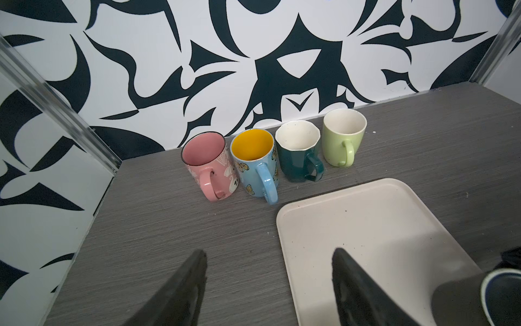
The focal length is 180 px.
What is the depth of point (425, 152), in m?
0.42
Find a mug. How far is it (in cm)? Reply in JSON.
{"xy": [297, 136], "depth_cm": 38.7}
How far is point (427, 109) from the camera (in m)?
0.52
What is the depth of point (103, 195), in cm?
52.8
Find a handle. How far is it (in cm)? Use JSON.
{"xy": [270, 189], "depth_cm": 31.0}
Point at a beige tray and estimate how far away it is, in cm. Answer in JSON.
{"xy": [373, 219], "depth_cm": 33.7}
